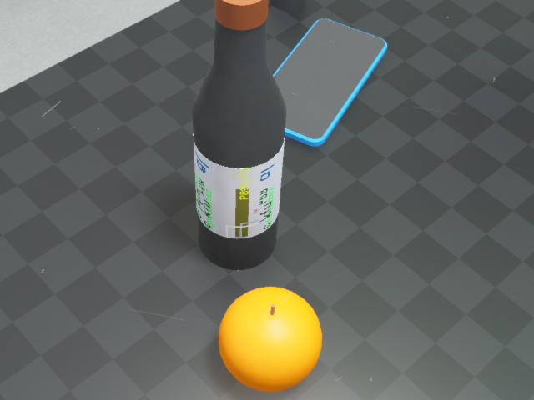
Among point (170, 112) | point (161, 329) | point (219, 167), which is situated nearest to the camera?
point (219, 167)

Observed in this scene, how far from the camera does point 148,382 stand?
1.798 ft

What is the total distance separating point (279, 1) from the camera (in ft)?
2.613

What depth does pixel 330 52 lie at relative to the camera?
75.5 cm

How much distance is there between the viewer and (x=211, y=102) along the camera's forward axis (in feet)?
1.620

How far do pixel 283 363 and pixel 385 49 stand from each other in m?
0.368

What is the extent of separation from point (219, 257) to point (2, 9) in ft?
6.120

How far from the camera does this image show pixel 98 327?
573mm

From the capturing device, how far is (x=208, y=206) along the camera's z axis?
1.840 ft

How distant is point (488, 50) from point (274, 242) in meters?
0.316

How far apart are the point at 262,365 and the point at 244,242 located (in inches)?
4.15

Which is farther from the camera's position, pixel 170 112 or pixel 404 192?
pixel 170 112

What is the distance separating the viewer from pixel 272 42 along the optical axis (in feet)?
2.534

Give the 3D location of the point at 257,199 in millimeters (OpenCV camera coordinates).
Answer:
(-6, 0, 548)

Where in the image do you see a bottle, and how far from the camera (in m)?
(239, 141), 0.500 m

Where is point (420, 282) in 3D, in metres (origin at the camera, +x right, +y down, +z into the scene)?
(0.114, 0.062, 0.607)

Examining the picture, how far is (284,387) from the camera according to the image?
1.711 ft

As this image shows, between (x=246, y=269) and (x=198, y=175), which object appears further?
(x=246, y=269)
